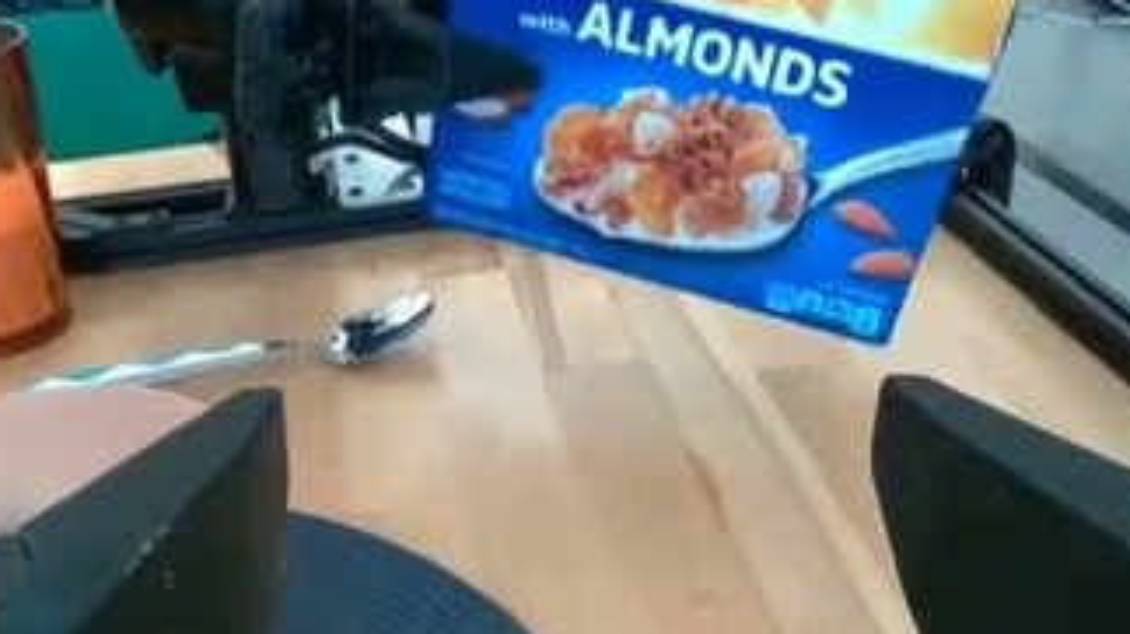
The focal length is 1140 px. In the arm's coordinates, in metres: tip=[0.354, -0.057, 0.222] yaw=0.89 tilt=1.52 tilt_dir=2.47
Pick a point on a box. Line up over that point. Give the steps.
Box: pixel (736, 22)
Spot straight below the gripper: below the picture
Offset right in the picture ≈ 0.089 m
Offset up in the picture ≈ 0.324 m
Picture right, in the arm's axes = (cos(yaw), sin(yaw)) = (cos(0.89), sin(0.89)) = (0.629, 0.777)
Picture up, in the arm's axes = (-sin(yaw), cos(yaw)) = (-0.777, 0.629)
Move = offset right · picture right + offset up · picture up = 0.089 · (0.629, 0.777) + 0.324 · (-0.777, 0.629) = (-0.196, 0.273) m
Target = tip + move = (0.354, -0.057) + (-0.196, 0.273) = (0.158, 0.216) m
Length of the move = √((-0.196)² + 0.273²) = 0.336 m
Lined up before moving (within 0.02 m)? 0.336 ≥ 0.02, so no
